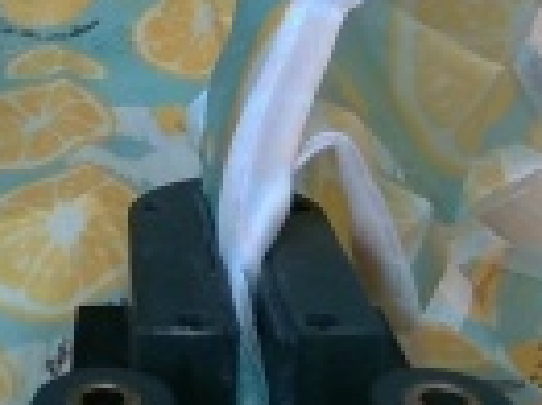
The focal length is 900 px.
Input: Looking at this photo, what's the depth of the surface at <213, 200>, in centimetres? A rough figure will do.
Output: 10cm.
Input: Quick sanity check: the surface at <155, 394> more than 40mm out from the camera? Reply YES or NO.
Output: YES.
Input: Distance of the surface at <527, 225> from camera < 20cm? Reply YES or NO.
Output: NO.
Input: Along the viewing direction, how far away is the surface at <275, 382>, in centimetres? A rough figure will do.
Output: 8cm.
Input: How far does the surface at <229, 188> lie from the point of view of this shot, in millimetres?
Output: 97mm.
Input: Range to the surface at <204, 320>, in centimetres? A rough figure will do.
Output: 8cm.
